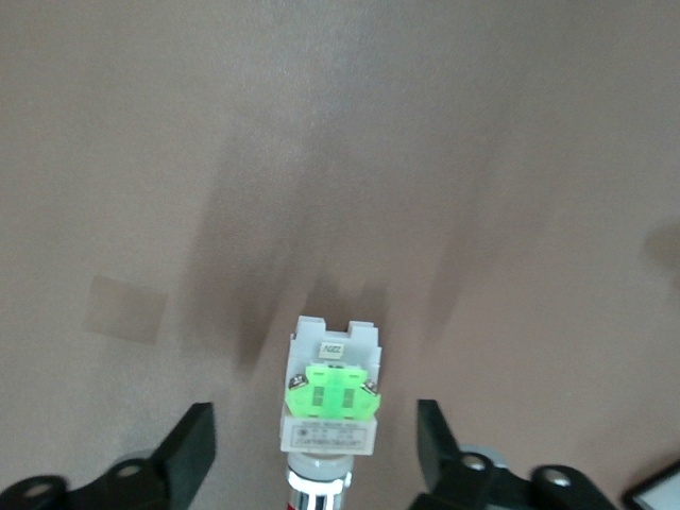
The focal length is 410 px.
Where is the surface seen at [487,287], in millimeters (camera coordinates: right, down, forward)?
(68, 13, 193)

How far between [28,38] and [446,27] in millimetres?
168

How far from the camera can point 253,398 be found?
18.1 centimetres

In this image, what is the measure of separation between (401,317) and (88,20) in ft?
0.574

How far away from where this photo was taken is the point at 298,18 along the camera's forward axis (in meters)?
0.170

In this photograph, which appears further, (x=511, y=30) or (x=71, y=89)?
(x=511, y=30)

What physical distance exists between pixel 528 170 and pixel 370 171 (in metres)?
0.075

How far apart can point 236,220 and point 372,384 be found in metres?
0.088

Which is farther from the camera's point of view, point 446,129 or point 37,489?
point 446,129

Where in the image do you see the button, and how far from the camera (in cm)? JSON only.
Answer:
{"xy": [315, 440], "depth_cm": 15.9}

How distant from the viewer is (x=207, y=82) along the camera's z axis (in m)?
0.167

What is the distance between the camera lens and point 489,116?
0.609 feet

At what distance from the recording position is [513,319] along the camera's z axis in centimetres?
19.7

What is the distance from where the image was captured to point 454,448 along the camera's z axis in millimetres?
118

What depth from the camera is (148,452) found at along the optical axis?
0.176 meters

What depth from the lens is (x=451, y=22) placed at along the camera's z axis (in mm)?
179

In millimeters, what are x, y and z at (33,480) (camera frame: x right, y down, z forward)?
(-76, 54, 100)

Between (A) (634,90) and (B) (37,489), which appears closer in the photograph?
(B) (37,489)
